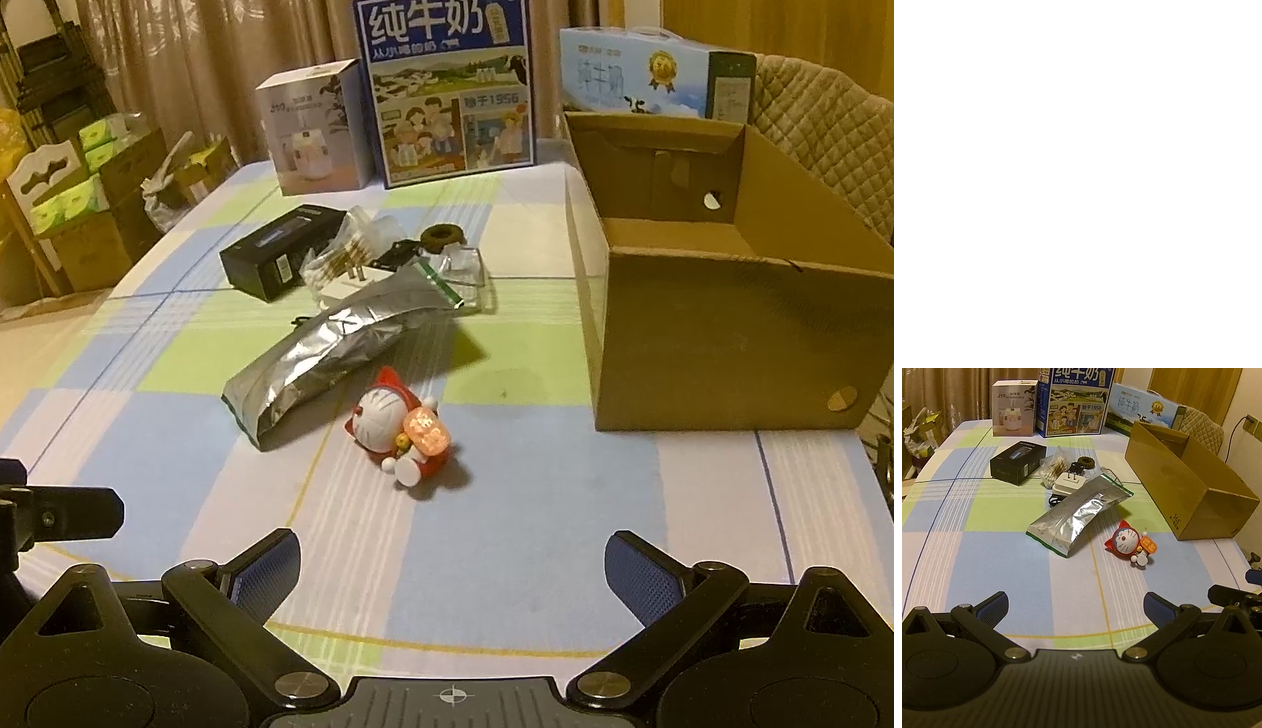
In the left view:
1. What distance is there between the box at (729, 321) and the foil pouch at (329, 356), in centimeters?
approx 25.3 centimetres
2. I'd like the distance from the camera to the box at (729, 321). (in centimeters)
The depth is 25.7 centimetres.
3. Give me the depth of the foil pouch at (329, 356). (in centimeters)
It's 34.8 centimetres away.
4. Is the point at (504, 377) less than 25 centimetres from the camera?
Nope
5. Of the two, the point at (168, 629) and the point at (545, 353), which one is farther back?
The point at (545, 353) is the more distant one.
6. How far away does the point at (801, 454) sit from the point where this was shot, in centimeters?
I'd estimate 28.4 centimetres.
